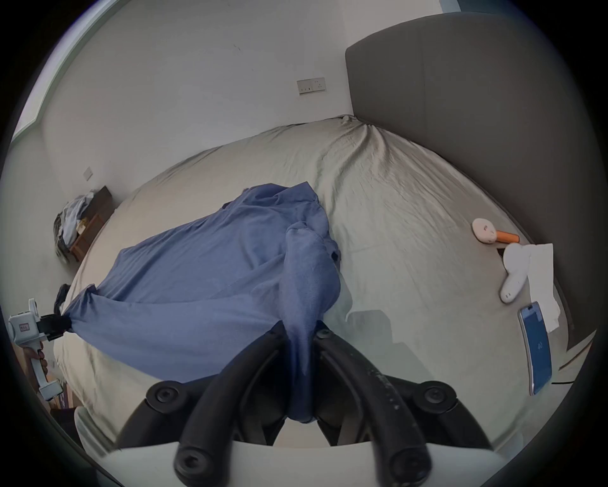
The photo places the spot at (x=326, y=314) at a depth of 20.7 centimeters.
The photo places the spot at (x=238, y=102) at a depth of 86.1 centimeters.
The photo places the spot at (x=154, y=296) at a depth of 24.4 centimeters.
